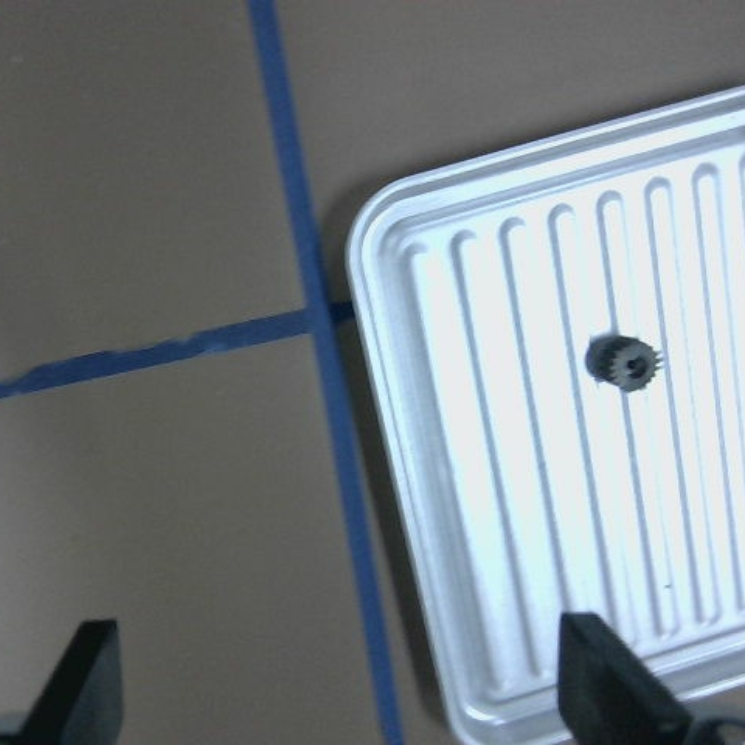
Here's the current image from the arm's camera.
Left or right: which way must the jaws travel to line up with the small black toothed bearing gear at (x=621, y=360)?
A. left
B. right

B.

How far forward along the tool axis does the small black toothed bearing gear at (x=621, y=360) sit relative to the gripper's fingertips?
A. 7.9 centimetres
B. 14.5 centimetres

B.

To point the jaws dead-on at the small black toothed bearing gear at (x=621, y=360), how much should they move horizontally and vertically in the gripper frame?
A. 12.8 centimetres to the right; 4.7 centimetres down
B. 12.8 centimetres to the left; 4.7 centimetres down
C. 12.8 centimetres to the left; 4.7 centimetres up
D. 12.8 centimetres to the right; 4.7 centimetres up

D.

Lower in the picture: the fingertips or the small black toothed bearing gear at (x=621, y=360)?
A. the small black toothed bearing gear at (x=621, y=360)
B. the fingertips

B.

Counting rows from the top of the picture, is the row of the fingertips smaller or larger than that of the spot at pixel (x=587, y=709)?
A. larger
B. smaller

B.

